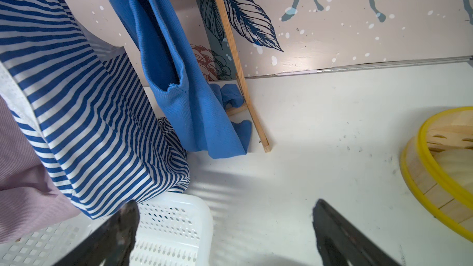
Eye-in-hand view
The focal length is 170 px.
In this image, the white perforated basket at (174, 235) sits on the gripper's left.
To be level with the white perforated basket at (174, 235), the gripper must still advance 10.9 cm.
